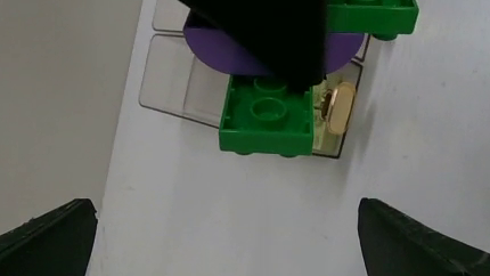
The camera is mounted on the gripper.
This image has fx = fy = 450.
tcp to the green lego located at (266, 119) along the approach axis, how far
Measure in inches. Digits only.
1.0
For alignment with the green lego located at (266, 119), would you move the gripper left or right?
right
